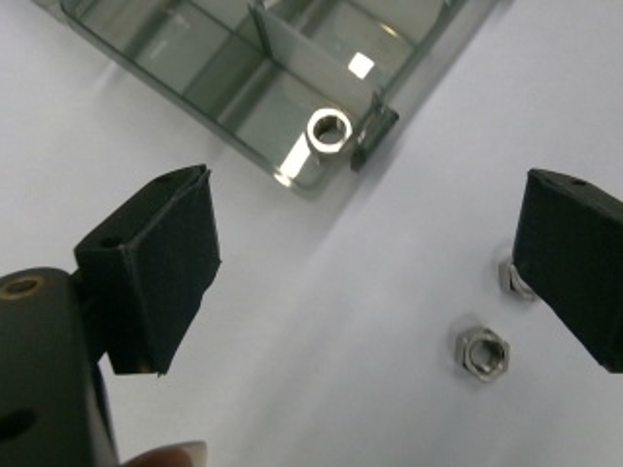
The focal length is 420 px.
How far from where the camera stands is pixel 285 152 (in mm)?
208

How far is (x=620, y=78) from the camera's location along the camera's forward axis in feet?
0.664

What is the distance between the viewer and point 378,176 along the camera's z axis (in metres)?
0.204

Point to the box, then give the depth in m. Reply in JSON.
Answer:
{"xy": [222, 67], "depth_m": 0.182}

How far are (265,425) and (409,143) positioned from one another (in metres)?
0.150

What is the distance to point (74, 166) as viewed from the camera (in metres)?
0.215

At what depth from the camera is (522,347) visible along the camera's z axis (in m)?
0.191

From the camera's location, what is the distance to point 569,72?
0.204m

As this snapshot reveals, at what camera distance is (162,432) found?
19.7 cm

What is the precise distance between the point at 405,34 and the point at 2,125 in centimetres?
20.5

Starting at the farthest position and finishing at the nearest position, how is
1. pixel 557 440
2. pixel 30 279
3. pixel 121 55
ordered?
pixel 121 55
pixel 557 440
pixel 30 279

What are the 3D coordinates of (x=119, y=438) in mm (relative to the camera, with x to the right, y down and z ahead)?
(-87, 93, 198)

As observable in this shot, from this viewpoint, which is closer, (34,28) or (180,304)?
(180,304)

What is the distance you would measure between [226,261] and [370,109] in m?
0.097

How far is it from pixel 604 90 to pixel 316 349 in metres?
0.193

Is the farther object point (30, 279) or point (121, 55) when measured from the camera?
point (121, 55)

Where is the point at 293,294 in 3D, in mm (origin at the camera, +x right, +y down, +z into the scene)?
(-8, 29, 201)

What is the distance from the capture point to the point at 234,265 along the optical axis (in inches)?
8.05
